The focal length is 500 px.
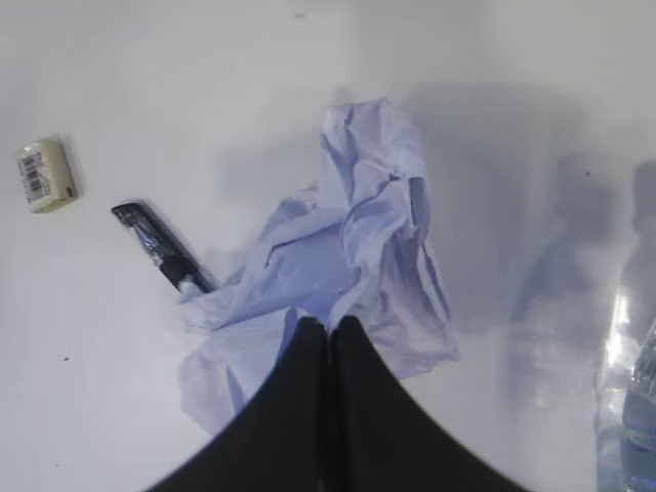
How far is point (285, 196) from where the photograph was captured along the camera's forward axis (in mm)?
224

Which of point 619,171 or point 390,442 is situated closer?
point 390,442

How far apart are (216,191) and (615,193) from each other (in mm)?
165

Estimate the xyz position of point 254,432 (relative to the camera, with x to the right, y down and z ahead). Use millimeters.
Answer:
(-11, 30, 73)

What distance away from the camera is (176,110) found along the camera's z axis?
241mm

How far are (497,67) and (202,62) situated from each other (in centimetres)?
13.2

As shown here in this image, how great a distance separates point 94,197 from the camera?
257 mm

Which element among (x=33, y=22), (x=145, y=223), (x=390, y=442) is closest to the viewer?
(x=390, y=442)

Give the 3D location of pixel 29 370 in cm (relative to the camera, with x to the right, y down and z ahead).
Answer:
(-16.1, 7.7, 27.2)

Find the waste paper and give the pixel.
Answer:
(349, 256)

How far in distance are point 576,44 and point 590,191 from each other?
0.179 feet

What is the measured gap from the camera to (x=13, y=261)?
274 millimetres

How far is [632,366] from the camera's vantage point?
18.2cm

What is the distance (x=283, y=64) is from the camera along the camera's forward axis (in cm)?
22.4

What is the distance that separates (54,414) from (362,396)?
248mm

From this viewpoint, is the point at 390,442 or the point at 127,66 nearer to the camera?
the point at 390,442

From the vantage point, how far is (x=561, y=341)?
0.190m

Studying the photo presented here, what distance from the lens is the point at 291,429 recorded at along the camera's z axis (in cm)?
7.3
